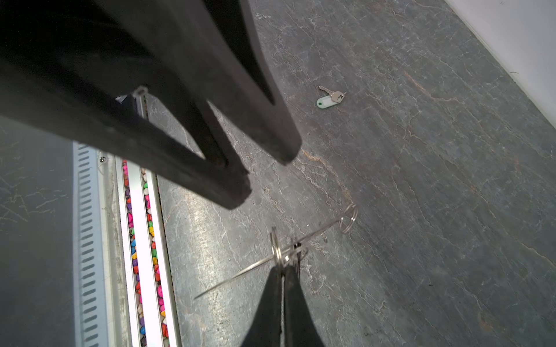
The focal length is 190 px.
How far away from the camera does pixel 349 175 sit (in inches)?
13.08

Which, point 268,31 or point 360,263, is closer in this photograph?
point 360,263

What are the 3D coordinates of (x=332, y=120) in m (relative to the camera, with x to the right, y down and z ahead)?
(0.096, -0.081, 0.365)

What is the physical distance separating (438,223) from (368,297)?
0.16 meters

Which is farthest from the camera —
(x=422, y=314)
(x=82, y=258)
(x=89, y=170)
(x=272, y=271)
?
(x=89, y=170)

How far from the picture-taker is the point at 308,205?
31.8cm

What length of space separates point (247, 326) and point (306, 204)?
10.37 inches

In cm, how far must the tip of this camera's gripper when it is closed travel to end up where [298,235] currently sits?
21.7

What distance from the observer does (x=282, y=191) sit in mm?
326

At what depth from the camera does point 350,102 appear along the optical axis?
0.38m

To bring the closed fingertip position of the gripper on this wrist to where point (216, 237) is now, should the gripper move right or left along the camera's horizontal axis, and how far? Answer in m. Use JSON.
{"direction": "left", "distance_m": 0.100}

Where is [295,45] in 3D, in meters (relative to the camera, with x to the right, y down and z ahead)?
(0.032, -0.246, 0.423)

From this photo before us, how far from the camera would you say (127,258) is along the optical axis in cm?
30.1

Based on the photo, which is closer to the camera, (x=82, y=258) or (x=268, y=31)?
(x=82, y=258)

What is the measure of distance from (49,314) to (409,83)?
0.69 m

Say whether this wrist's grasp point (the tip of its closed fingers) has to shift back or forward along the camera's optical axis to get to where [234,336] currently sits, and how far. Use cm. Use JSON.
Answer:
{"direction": "back", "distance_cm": 3.7}

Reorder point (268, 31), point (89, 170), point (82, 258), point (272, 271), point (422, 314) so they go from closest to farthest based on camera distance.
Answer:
point (272, 271) → point (422, 314) → point (82, 258) → point (89, 170) → point (268, 31)

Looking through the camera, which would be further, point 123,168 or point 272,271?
point 123,168

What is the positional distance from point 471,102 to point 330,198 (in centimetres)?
33.3

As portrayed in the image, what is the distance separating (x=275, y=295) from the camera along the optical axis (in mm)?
72

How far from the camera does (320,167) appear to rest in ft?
1.11

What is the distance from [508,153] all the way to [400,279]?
292mm

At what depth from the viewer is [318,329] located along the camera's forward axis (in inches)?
10.51

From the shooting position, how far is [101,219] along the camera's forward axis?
1.037ft

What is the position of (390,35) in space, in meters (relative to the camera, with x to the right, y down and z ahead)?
(0.241, -0.271, 0.429)

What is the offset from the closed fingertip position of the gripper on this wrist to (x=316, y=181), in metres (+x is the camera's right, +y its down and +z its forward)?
(0.062, -0.028, 0.236)

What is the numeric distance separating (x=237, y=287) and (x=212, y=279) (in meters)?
0.04
